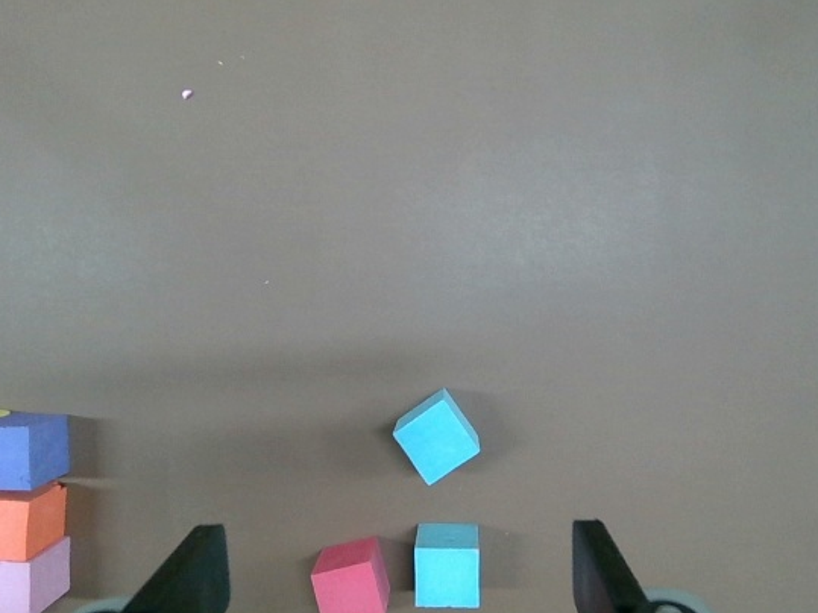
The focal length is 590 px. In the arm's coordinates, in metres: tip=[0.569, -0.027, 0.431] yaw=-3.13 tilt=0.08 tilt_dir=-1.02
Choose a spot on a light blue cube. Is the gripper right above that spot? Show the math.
Light blue cube: at (434, 434)
Spot straight below the gripper: (443, 353)
Gap right in the picture ≈ -0.008 m
Gap up in the picture ≈ -0.069 m
Picture right, in the arm's axes = (cos(yaw), sin(yaw)) = (cos(-3.13), sin(-3.13)) = (-1.000, -0.012)
Picture up, in the arm's axes = (-sin(yaw), cos(yaw)) = (0.012, -1.000)
Move = gap right * picture right + gap up * picture up = -0.008 * (-1.000, -0.012) + (-0.069) * (0.012, -1.000) = (0.007, 0.069) m
Target = tip + move = (0.569, -0.027) + (0.007, 0.069) = (0.576, 0.042) m
Distance to move = sqrt(0.007^2 + 0.069^2) = 0.069 m
Lined up (within 0.02 m)? 0.069 >= 0.02, so no
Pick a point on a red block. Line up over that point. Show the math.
Red block: at (351, 583)
Spot straight below the gripper: (443, 353)
Gap right in the picture ≈ -0.089 m
Gap up in the picture ≈ -0.213 m
Picture right, in the arm's axes = (cos(yaw), sin(yaw)) = (cos(-3.13), sin(-3.13)) = (-1.000, -0.012)
Picture up, in the arm's axes = (-sin(yaw), cos(yaw)) = (0.012, -1.000)
Move = gap right * picture right + gap up * picture up = -0.089 * (-1.000, -0.012) + (-0.213) * (0.012, -1.000) = (0.086, 0.214) m
Target = tip + move = (0.569, -0.027) + (0.086, 0.214) = (0.655, 0.187) m
Distance to move = sqrt(0.086^2 + 0.214^2) = 0.231 m
Lined up before the move (within 0.02 m)? 0.231 >= 0.02, so no
